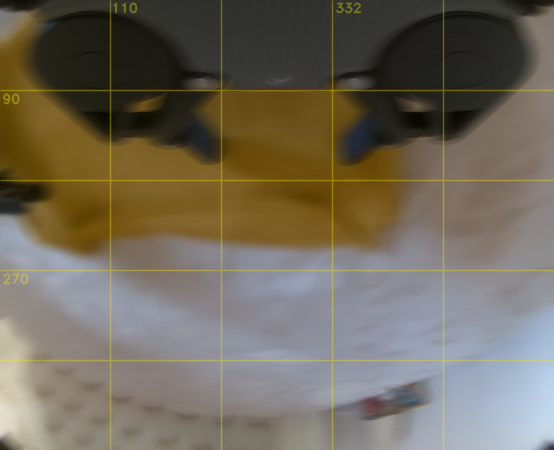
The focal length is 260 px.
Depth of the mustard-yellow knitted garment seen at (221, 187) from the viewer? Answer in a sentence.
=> I'd estimate 15.6cm.
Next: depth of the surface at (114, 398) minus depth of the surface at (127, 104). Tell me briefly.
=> 62.3cm farther.
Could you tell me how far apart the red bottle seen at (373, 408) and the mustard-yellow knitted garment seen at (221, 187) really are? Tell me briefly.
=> approx 119.5cm
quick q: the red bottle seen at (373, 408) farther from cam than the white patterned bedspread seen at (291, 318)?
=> yes
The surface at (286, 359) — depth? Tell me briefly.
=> About 40.3cm.
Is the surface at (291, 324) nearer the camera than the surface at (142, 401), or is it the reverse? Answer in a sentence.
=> The surface at (291, 324) is closest.
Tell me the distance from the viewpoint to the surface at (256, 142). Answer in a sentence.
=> I'd estimate 13.7cm.
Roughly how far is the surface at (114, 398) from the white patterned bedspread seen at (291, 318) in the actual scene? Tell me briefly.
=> Approximately 101.2cm.
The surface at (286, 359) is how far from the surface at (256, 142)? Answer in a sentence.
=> They're about 39.3cm apart.
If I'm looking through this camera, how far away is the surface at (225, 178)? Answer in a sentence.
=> I'd estimate 15.2cm.
